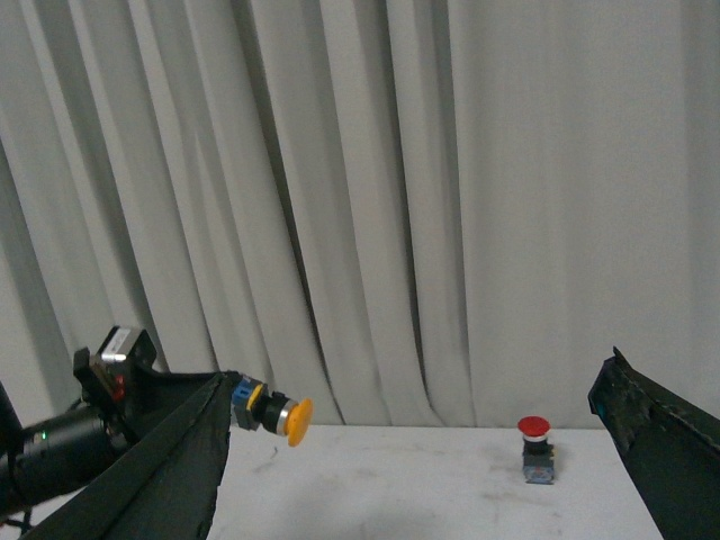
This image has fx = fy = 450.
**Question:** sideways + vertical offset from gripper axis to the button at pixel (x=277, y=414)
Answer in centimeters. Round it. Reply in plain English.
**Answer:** To center the button at pixel (x=277, y=414) on the tool axis, the gripper moves 7 centimeters left and 20 centimeters down.

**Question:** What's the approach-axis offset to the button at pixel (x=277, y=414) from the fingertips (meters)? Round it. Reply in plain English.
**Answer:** To be level with the button at pixel (x=277, y=414), the gripper must still advance 0.17 meters.

